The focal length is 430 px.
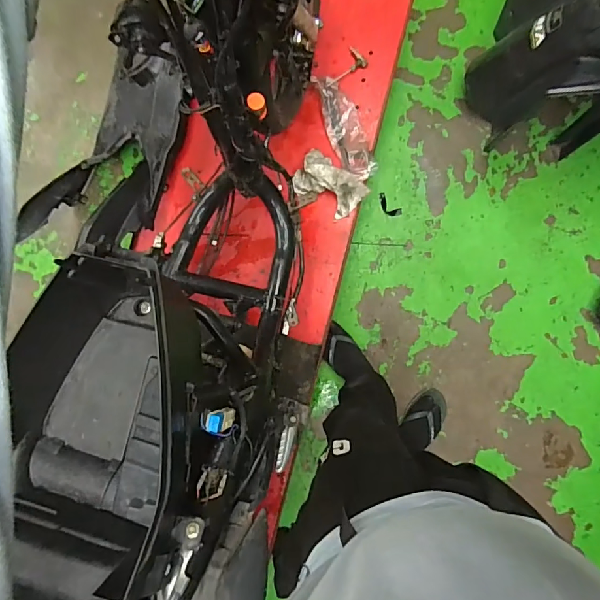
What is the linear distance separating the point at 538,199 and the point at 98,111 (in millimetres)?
1443

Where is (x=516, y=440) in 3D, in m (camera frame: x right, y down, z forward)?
(0.611, 0.396, 1.224)

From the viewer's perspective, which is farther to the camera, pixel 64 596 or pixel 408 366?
pixel 408 366

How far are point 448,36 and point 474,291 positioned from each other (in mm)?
778

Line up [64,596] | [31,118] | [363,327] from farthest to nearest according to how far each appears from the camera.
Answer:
[31,118] → [363,327] → [64,596]

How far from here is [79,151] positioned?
1.502 meters

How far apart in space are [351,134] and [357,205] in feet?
0.644

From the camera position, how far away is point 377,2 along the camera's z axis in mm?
1189

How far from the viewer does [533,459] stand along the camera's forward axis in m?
1.219

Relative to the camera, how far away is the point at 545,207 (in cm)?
124.9

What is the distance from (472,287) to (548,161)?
0.421 m

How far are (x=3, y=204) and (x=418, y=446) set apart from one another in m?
1.210

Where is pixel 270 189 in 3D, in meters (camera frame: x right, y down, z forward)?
(-0.063, -0.239, 0.940)

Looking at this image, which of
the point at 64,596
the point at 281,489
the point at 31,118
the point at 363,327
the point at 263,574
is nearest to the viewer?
the point at 64,596

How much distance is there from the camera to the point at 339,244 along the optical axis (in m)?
1.162

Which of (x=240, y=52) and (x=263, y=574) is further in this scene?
(x=263, y=574)

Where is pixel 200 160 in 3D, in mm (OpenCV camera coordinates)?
(-284, -400, 1241)

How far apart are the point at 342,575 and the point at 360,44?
4.163 ft

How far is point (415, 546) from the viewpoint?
0.952ft

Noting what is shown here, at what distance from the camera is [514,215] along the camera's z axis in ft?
4.126

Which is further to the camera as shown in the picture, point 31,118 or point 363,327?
point 31,118

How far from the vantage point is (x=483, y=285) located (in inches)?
49.56

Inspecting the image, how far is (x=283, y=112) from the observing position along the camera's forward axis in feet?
3.447
